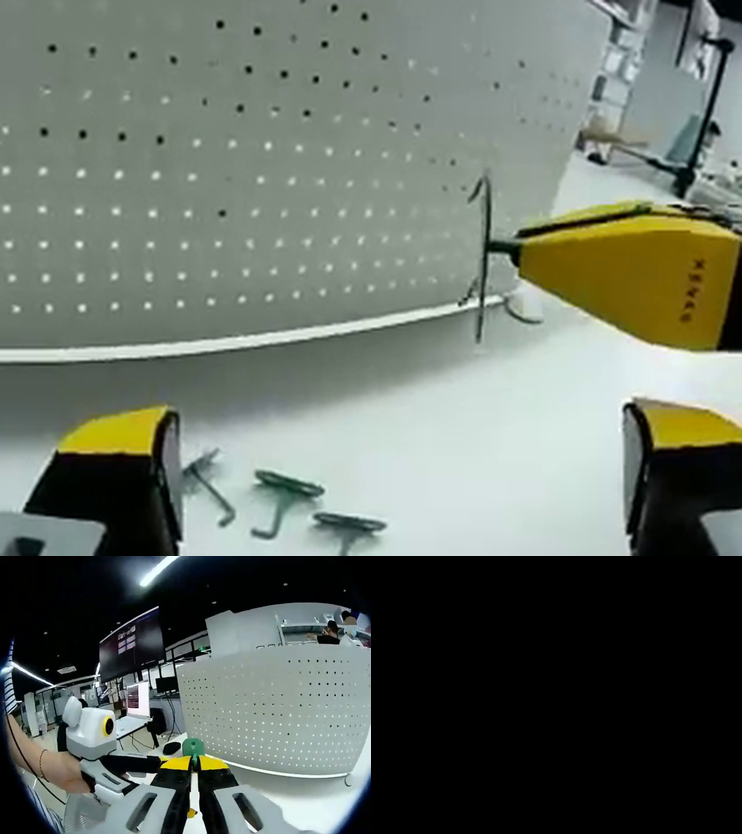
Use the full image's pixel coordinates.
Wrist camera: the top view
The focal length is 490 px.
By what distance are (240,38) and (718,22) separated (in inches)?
93.86

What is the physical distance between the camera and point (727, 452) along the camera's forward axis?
7.5 centimetres

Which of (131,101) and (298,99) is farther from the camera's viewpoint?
(298,99)

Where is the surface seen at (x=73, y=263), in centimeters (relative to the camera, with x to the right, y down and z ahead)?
(-20.3, 0.0, 29.4)

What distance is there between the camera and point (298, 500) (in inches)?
11.62

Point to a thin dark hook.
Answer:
(484, 259)

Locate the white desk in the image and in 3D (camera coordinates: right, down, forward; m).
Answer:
(417,424), at (0.036, 0.119, 0.386)

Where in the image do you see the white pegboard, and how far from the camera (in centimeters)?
[184,99], 27.8 centimeters

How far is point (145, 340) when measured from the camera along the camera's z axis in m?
0.36

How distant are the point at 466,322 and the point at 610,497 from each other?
0.26m

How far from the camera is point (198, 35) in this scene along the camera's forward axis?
259 mm

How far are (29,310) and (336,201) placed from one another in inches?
10.00

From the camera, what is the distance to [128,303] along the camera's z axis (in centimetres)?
33.5

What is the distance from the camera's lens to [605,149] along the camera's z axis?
2092 millimetres

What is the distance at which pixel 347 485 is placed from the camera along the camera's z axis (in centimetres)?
31.8

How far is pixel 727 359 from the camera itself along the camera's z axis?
581 mm

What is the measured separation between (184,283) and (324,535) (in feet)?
0.67

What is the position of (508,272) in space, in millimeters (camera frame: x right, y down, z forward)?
(166, -3, 585)

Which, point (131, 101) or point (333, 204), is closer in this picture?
point (131, 101)
